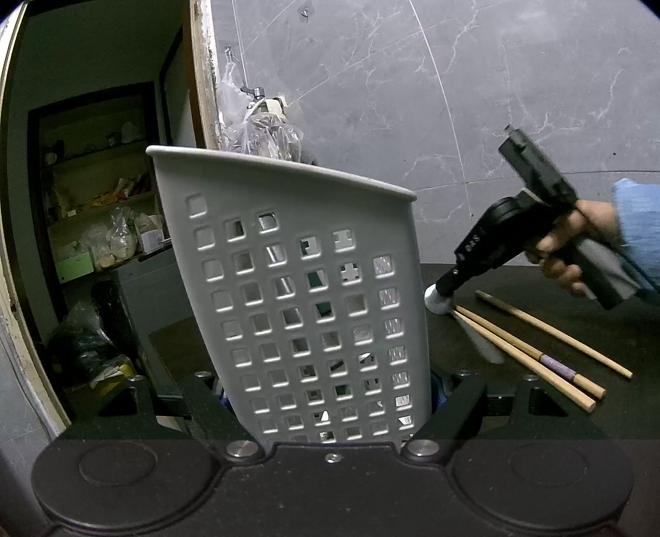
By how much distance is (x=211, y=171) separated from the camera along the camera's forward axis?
0.265ft

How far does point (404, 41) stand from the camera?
17.34 inches

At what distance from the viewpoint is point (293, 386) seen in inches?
4.18

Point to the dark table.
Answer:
(539,394)

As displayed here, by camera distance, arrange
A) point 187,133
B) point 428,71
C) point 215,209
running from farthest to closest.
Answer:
1. point 187,133
2. point 428,71
3. point 215,209

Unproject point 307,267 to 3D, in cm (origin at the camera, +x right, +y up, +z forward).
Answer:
(-0.8, 0.6, 9.8)

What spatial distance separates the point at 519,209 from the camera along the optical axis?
0.780 feet

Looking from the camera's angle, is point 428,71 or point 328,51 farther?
point 328,51

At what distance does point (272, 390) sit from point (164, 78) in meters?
2.246

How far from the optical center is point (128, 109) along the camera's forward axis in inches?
60.78

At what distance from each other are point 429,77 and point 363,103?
16.7cm

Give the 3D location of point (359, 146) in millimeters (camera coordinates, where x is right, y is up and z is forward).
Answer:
(57, 303, 623)

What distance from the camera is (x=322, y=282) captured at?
0.101m

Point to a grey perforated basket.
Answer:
(297,289)

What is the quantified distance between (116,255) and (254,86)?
1.464 meters

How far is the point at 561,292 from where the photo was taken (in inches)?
12.23

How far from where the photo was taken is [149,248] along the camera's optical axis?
5.662 feet

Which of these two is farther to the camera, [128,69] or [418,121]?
[128,69]

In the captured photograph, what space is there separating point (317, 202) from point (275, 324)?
0.136 ft
